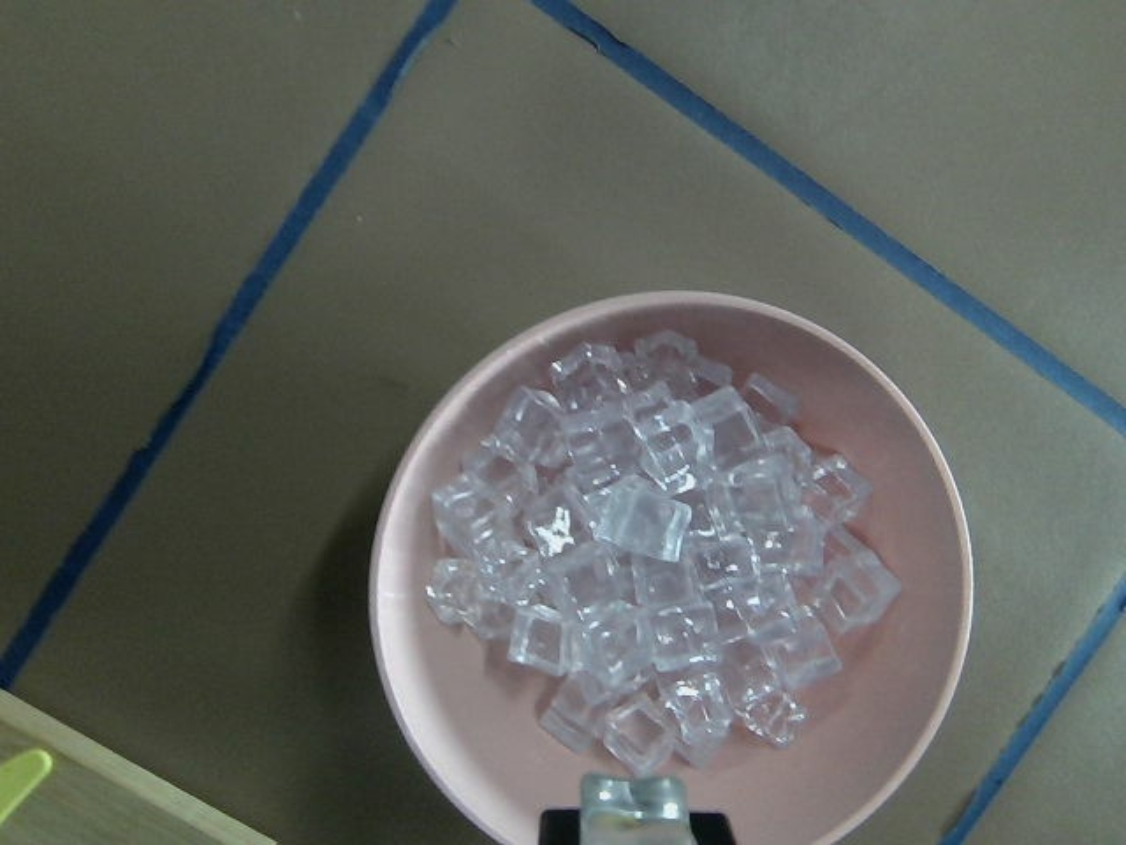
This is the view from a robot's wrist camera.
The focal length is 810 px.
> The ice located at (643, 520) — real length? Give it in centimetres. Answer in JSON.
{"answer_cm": 3.0}
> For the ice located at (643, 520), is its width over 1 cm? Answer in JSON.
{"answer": true}
